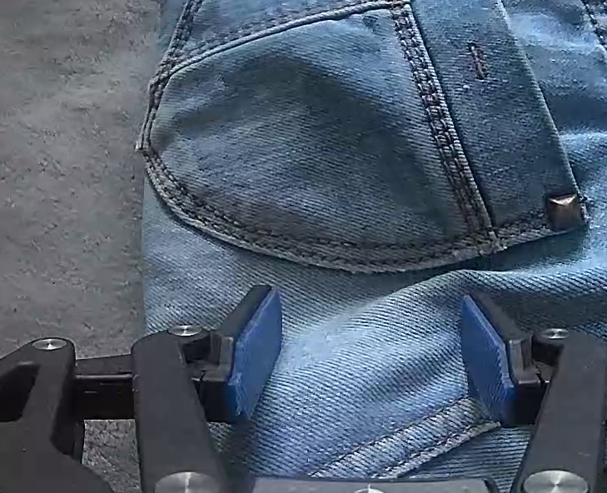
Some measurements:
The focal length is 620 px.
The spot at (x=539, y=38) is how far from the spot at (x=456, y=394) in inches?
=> About 3.9 inches, straight-line.
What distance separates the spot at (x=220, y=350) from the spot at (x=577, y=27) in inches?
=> About 5.3 inches.
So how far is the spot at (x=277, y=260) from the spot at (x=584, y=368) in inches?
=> They're about 3.8 inches apart.
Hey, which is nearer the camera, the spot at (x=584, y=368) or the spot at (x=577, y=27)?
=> The nearer one is the spot at (x=584, y=368).
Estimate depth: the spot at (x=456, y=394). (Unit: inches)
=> It's 5.8 inches away.
